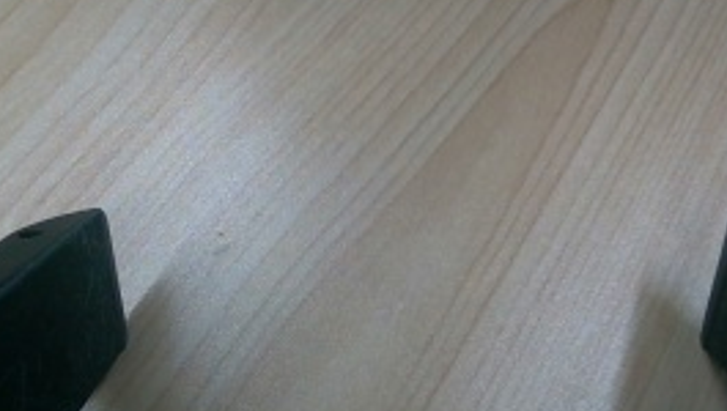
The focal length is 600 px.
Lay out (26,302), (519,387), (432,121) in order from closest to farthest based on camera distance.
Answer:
(26,302) < (519,387) < (432,121)

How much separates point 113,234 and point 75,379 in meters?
0.035

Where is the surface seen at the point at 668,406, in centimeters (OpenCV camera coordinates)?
(4.7, 3.1, 8.9)

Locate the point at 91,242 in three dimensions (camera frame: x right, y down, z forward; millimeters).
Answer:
(-35, 5, 77)

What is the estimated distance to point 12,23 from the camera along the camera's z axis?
12.3 centimetres

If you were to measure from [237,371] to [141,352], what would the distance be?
0.016m

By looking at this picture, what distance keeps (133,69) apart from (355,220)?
5.4cm

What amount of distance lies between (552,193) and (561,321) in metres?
0.023

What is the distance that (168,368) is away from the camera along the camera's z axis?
0.303 feet

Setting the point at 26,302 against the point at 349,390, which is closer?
the point at 26,302

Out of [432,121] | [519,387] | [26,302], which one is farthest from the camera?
[432,121]

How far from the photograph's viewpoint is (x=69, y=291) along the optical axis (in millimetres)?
72

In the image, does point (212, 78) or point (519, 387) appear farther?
point (212, 78)

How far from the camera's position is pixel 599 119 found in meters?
0.112

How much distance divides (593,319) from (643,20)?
65 mm

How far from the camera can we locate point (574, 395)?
0.090 meters

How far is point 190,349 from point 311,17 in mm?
69

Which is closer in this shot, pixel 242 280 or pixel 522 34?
pixel 242 280

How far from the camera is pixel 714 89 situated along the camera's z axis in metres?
0.115

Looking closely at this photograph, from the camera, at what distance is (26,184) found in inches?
4.21

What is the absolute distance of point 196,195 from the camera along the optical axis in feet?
0.346

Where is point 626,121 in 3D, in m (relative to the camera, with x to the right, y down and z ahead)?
(0.049, -0.016, 0.111)

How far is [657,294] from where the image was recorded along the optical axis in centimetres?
9.7
